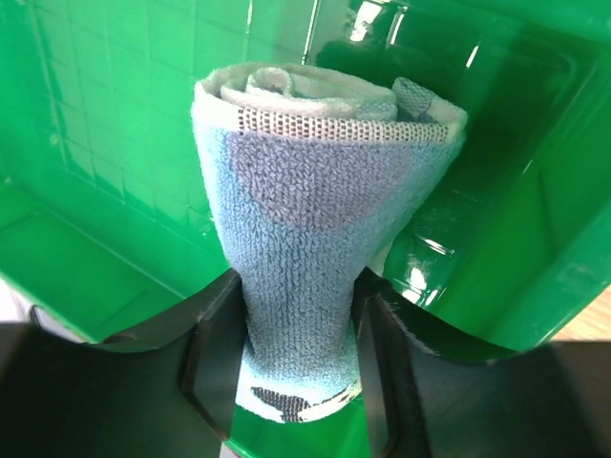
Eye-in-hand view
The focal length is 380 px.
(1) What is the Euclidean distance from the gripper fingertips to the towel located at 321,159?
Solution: 6.6 cm
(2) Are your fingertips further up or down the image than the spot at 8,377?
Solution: up
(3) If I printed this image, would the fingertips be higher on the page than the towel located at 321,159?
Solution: no
